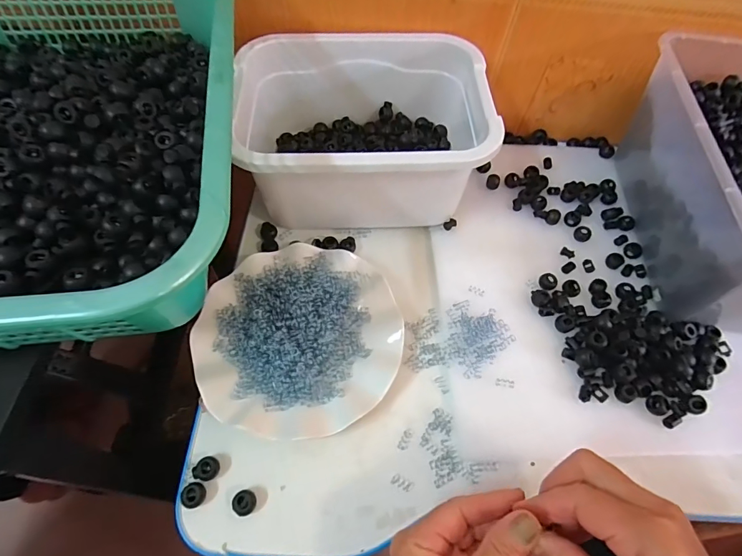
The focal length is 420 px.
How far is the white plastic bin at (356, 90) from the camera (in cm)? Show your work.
Opposite edges: (232, 131), (504, 131)
Real size ~ 28.8 cm
Size in the image = 504 - 232 = 272 px
Depth = focal length * real size / size in the image = 420 * 28.8 / 272 = 44.5 cm
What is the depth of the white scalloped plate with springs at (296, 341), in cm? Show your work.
Opposite edges: (189, 341), (404, 341)
Real size ~ 19.6 cm
Size in the image = 404 - 189 = 215 px
Depth = focal length * real size / size in the image = 420 * 19.6 / 215 = 38.3 cm
